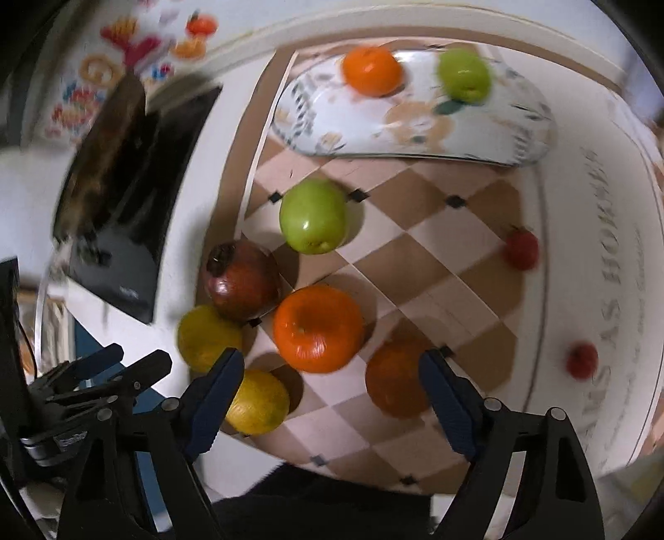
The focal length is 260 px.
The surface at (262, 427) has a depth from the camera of 0.173 meters.
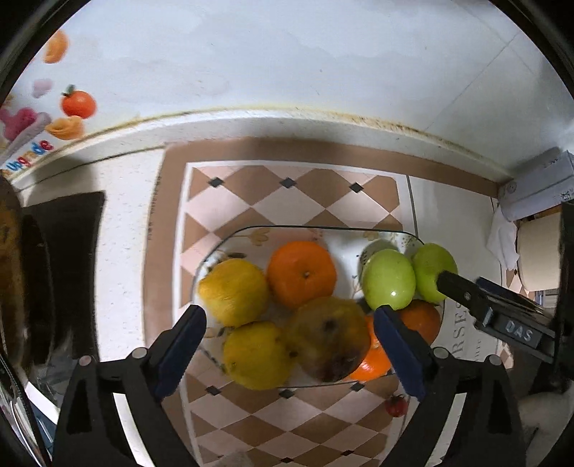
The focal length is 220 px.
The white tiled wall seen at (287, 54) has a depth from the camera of 0.140 meters.
